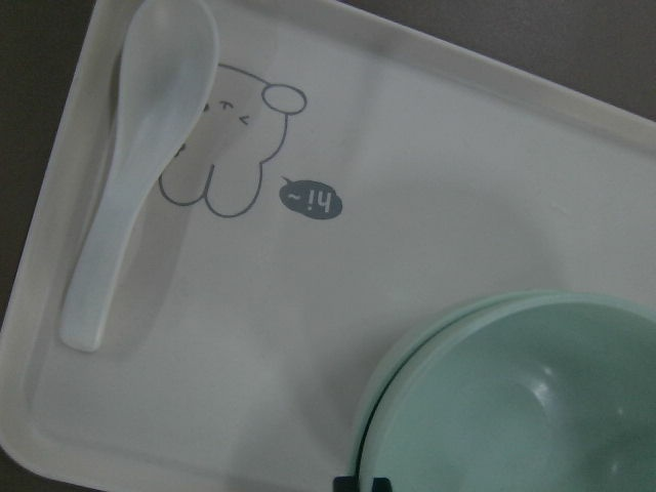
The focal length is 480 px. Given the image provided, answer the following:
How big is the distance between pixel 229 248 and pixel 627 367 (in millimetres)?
168

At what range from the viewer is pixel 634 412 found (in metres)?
0.19

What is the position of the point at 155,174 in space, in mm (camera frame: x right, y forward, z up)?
(-68, 188, 29)

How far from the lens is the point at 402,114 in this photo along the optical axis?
0.21 m

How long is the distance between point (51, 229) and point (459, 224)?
0.575 ft

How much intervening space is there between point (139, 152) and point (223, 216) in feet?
0.14

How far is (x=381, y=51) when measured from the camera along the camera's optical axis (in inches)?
8.25

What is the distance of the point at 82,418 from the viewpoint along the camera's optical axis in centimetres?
20.4

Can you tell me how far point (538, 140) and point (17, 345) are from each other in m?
0.24

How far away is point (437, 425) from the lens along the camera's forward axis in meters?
0.20

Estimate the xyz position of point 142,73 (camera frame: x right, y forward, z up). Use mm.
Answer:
(-73, 187, 69)

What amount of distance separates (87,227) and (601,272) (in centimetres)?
23.4

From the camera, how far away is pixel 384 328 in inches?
8.59

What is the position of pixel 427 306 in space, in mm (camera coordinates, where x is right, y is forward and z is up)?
(46, 220, -27)

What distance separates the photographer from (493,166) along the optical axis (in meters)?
0.22

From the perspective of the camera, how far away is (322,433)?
21.8cm

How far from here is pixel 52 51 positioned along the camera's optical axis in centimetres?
19.5

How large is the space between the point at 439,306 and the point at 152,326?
0.13 meters
